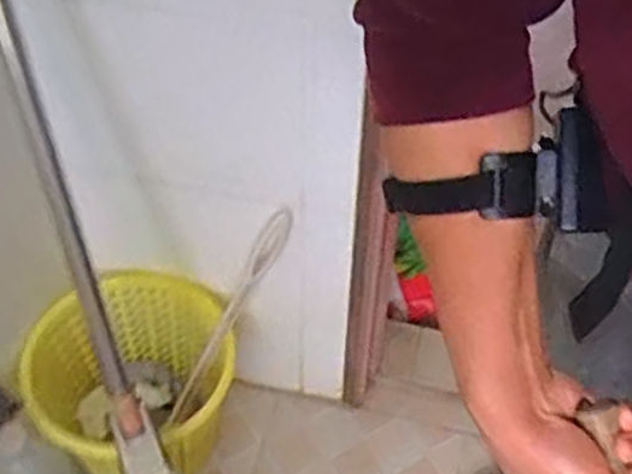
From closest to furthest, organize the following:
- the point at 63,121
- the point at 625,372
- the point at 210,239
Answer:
the point at 625,372
the point at 63,121
the point at 210,239

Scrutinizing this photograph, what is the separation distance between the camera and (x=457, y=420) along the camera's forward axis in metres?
1.245

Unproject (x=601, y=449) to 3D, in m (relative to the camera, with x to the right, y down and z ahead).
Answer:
(0.159, 0.118, 0.451)

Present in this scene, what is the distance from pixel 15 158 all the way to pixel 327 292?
17.41 inches

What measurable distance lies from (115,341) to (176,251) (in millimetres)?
200

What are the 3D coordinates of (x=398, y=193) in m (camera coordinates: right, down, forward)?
(0.047, -0.024, 0.464)

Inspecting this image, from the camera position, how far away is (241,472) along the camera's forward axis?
1203mm

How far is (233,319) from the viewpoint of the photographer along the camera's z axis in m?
1.052

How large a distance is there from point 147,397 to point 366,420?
330 millimetres

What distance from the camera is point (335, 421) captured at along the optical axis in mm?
1250

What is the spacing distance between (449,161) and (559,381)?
0.148 meters

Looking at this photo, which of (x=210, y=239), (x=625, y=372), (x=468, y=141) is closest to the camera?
(x=468, y=141)

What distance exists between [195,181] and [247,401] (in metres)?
0.413

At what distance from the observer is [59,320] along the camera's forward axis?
3.630 ft

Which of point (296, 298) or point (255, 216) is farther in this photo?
point (296, 298)

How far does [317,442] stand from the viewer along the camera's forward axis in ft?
4.047

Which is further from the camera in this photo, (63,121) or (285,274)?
(285,274)

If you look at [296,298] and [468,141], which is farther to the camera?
[296,298]

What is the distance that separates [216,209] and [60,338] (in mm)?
291

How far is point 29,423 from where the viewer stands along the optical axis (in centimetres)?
96.9

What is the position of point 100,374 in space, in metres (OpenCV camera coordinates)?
(-0.313, 0.200, 1.198)

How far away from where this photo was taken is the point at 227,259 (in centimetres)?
109.1

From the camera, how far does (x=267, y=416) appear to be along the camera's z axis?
4.136 feet
